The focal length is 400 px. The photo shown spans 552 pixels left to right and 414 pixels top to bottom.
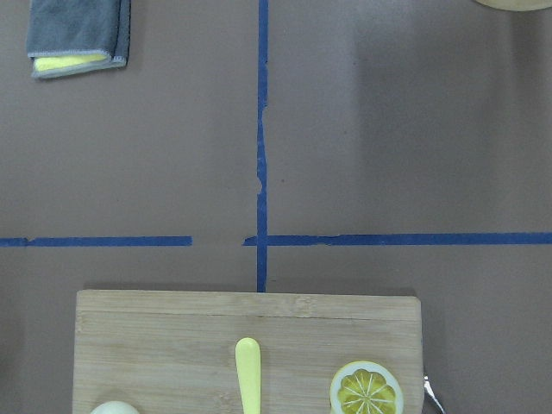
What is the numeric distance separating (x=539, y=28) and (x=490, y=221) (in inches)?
6.88

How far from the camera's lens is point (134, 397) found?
1.248 ft

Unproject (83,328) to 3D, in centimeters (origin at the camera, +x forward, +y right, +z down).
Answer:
(39.9, -19.4, 12.3)

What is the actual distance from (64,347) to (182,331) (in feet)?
0.48

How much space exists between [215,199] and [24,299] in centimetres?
24.4

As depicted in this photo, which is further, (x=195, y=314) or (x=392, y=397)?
(x=195, y=314)

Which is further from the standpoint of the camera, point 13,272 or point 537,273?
point 13,272

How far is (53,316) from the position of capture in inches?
16.77

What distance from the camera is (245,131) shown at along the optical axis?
39.7 centimetres

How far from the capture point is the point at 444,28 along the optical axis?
364 mm

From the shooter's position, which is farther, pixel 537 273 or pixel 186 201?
pixel 186 201

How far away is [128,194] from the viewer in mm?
419

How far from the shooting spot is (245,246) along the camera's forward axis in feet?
1.27

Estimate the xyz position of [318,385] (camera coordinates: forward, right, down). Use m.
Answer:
(0.342, 0.036, 0.155)

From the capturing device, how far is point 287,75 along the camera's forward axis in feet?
1.29

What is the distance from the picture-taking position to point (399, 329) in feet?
1.09

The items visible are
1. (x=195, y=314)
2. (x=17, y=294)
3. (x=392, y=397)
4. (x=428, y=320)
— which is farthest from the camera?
(x=17, y=294)

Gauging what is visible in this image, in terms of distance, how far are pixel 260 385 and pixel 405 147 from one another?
24.9 centimetres

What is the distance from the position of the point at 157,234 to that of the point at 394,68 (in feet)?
0.93

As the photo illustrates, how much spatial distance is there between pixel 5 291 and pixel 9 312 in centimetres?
2.3

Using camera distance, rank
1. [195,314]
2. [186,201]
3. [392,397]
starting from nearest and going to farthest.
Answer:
[392,397] → [195,314] → [186,201]

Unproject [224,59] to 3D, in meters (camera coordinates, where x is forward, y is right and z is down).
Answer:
(0.408, -0.054, -0.149)

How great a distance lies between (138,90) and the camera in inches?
16.79
